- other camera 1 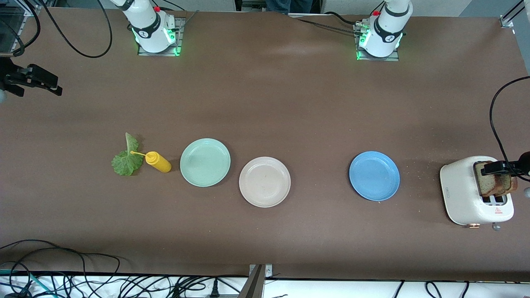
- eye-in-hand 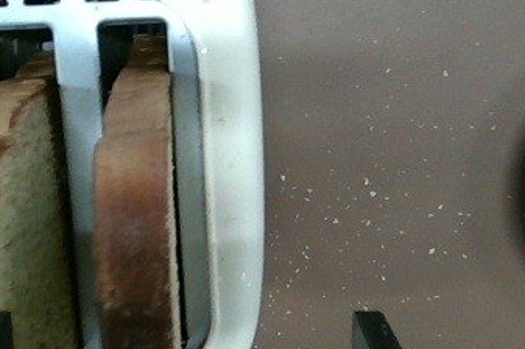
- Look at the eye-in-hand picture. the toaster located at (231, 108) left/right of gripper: right
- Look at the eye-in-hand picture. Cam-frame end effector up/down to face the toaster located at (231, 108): up
